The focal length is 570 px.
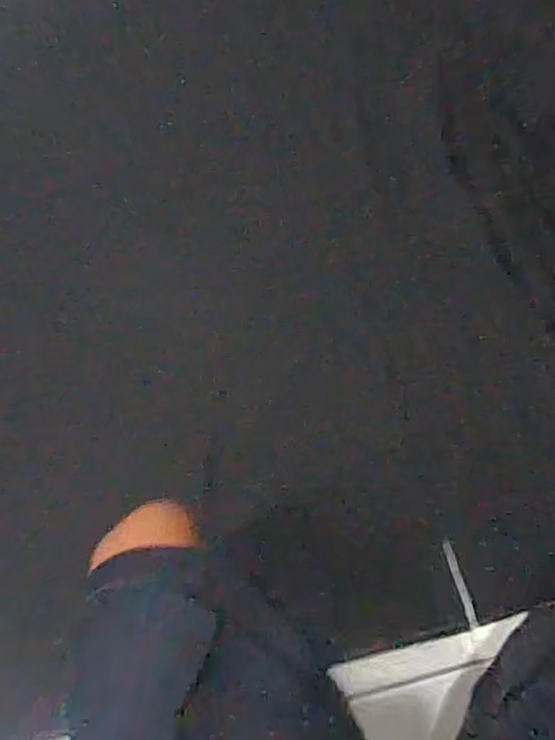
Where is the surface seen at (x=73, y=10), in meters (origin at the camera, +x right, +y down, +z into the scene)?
(-0.502, -0.882, 1.278)

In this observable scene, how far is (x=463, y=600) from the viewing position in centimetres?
72.6

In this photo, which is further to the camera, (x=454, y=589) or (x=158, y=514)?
(x=454, y=589)

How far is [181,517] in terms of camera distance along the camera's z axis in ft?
1.994

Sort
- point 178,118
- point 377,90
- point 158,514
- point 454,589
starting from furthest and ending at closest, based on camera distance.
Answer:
point 178,118, point 377,90, point 454,589, point 158,514

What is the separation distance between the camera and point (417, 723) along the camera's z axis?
691 millimetres

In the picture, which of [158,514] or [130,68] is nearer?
[158,514]

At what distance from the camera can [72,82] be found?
1346 millimetres

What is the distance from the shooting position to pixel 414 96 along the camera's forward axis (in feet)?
3.918

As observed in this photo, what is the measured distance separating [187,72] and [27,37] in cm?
39.1

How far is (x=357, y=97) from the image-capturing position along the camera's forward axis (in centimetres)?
128.9

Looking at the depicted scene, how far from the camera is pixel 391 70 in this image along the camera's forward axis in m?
1.240

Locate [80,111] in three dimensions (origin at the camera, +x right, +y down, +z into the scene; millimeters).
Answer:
(-511, -671, 1385)

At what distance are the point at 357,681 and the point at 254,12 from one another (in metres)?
1.378

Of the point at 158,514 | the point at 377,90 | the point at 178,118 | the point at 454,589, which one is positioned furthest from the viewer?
the point at 178,118

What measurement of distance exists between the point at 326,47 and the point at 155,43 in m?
0.446

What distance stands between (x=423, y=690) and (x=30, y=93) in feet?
4.747

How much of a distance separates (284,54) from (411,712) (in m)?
1.322

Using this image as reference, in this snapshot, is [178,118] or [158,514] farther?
[178,118]

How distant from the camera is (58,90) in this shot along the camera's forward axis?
134.4 centimetres

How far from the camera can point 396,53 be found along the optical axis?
1.216m

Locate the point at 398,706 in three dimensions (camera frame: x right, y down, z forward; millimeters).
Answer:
(136, 369, 700)

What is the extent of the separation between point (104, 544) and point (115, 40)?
1282 mm
